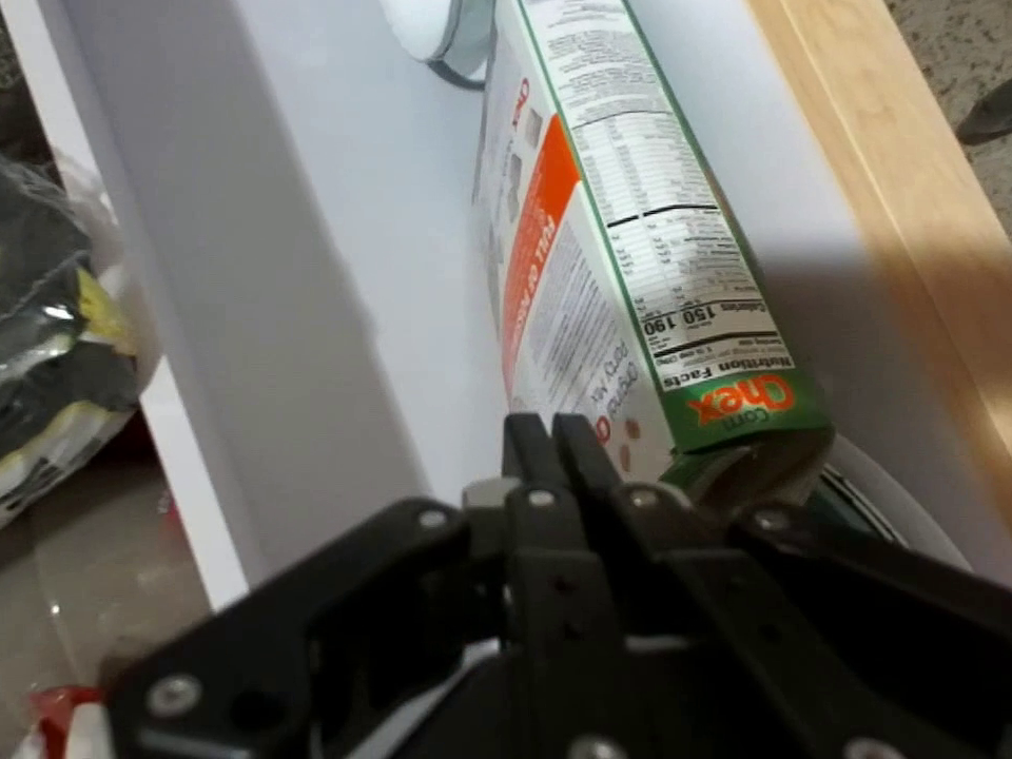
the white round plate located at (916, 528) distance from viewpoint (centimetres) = 33.0
